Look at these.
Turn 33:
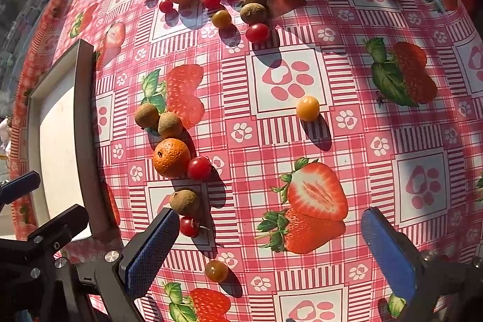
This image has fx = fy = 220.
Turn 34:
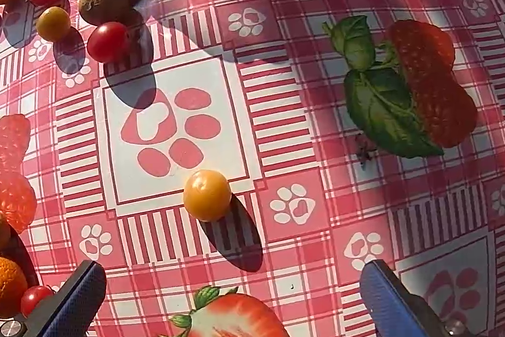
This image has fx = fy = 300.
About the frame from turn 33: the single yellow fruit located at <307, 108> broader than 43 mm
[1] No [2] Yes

1

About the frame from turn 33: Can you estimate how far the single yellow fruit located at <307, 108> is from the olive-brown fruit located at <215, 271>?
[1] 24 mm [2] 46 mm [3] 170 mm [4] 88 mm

3

